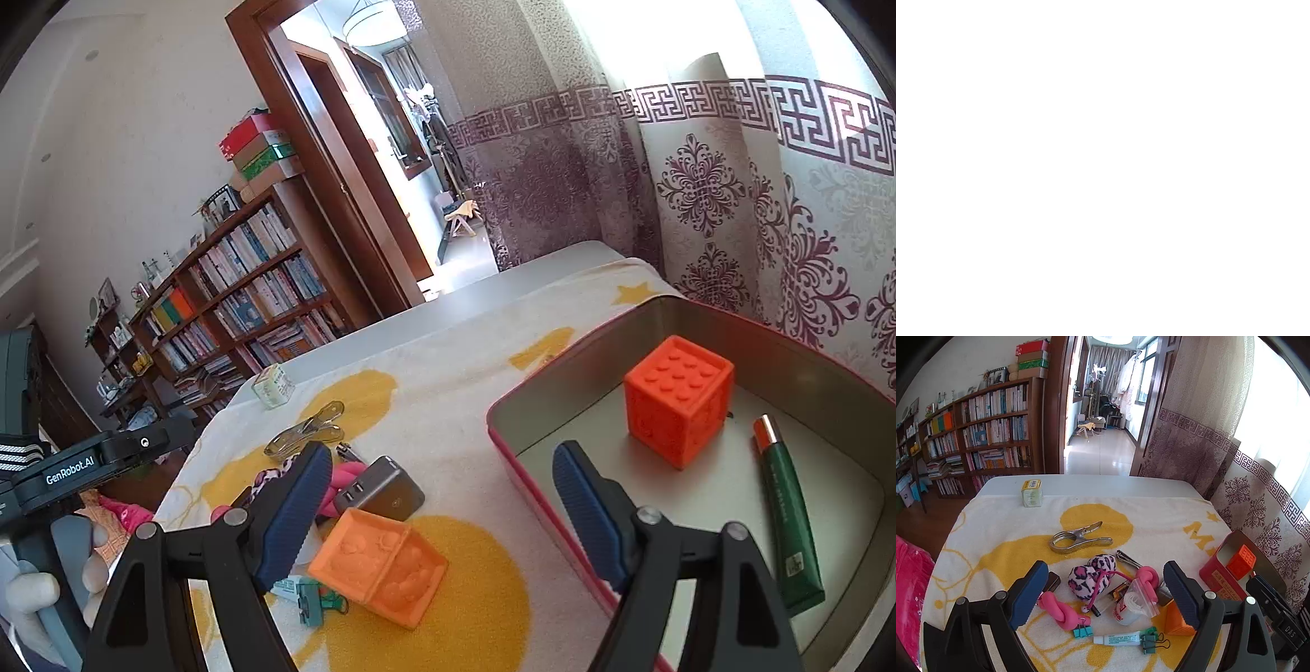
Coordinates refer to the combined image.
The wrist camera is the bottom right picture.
> Estimate the distance between the camera and the yellow-and-white cloth at 999,532.
289 mm from the camera.
> Is the small plastic bag at 1135,602 in front of the steel clamp at 1077,539, as seen from the camera? (yes/no)
yes
> Quick one: the spot at pixel 1068,470 nearer the lens than the white tube at 1117,639? (yes/no)
no
> what depth is the spot at pixel 1223,544 at
The depth is 299 mm.
> How far off is the small yellow-green box at 1032,493 from the steel clamp at 1077,539?
It's about 164 mm.
> Which sits further from the lens, the small yellow-green box at 1032,493 or the red tin box at 1214,575?
Looks like the small yellow-green box.
> Need to know the nearer one: the spot at pixel 1067,589 or the spot at pixel 1172,547.
The closer one is the spot at pixel 1067,589.
